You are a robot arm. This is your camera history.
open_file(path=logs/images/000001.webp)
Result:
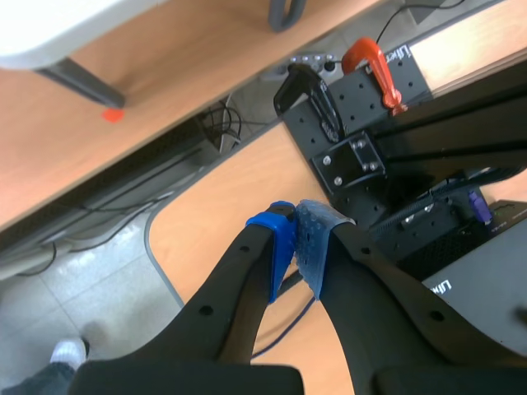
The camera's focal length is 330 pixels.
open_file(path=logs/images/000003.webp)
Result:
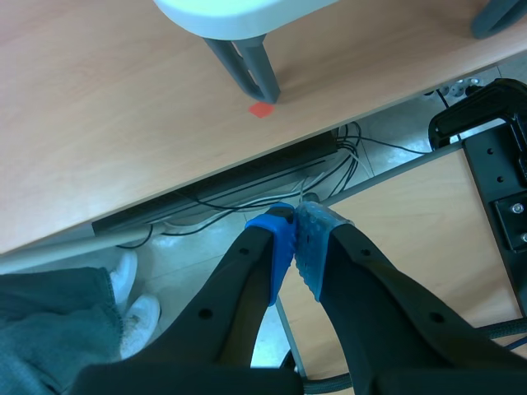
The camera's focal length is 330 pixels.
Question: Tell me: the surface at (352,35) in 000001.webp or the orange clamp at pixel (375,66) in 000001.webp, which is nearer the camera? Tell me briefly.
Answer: Closer: the orange clamp at pixel (375,66) in 000001.webp

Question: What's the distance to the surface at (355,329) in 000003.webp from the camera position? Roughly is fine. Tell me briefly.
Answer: I'd estimate 9 cm.

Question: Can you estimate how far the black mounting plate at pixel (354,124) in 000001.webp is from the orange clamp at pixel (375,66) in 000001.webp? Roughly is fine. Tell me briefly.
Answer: That's roughly 8 cm.

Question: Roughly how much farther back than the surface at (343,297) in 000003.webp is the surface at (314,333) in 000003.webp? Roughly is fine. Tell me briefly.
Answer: 27 cm behind.

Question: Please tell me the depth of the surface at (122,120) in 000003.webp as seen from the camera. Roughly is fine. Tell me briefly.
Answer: Somewhere near 41 cm.

